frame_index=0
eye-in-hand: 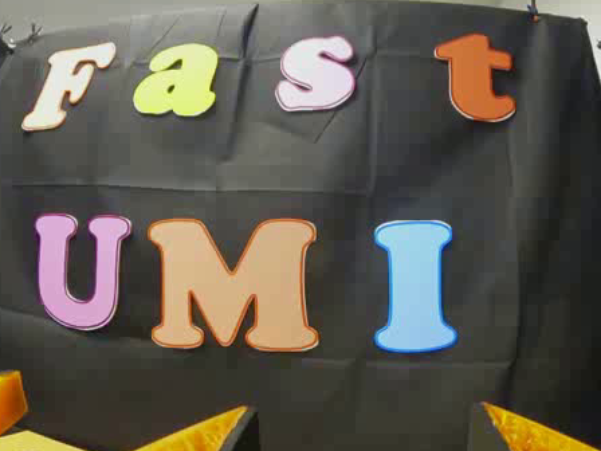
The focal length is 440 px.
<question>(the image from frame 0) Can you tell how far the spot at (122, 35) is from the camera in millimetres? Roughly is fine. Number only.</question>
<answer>1213</answer>
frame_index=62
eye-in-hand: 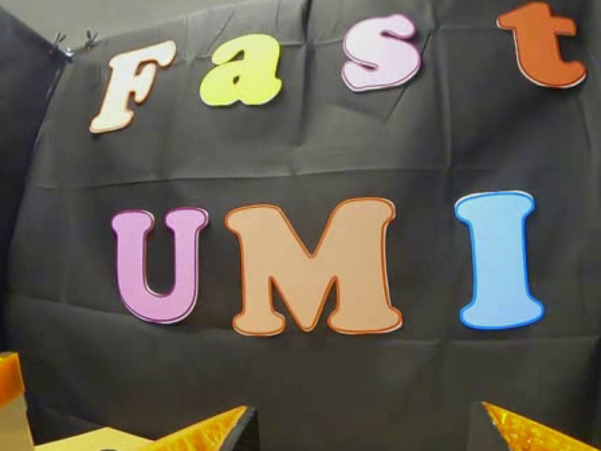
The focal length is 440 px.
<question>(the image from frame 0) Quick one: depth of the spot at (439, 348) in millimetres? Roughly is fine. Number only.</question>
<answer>776</answer>
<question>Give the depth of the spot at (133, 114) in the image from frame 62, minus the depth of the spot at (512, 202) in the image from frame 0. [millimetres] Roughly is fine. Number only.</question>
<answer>400</answer>
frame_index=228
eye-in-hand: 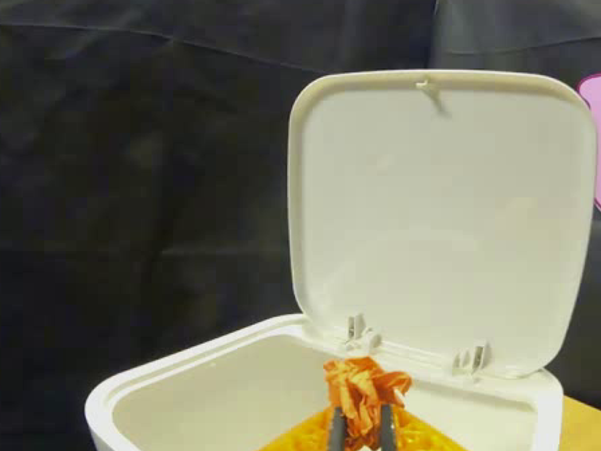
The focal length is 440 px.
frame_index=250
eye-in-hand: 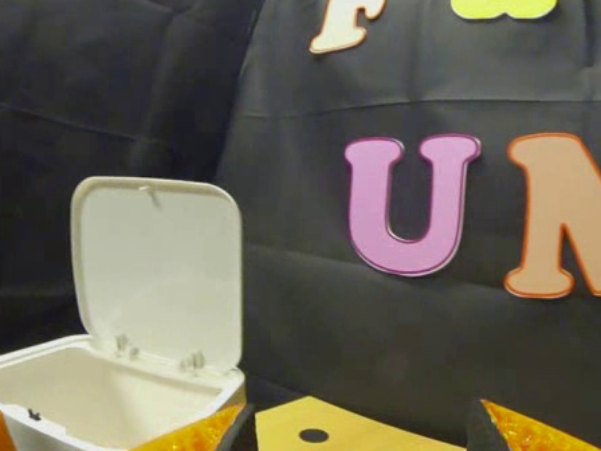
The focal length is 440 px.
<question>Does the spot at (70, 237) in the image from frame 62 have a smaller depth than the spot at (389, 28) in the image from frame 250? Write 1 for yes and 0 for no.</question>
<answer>0</answer>
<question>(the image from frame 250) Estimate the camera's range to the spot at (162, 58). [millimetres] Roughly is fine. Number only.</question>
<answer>1165</answer>
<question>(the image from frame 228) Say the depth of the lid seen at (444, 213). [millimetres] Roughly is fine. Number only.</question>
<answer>271</answer>
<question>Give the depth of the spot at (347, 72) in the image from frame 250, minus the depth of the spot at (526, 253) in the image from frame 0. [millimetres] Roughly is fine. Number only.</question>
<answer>256</answer>
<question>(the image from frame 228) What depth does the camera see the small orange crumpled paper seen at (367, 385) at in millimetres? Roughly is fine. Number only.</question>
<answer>147</answer>
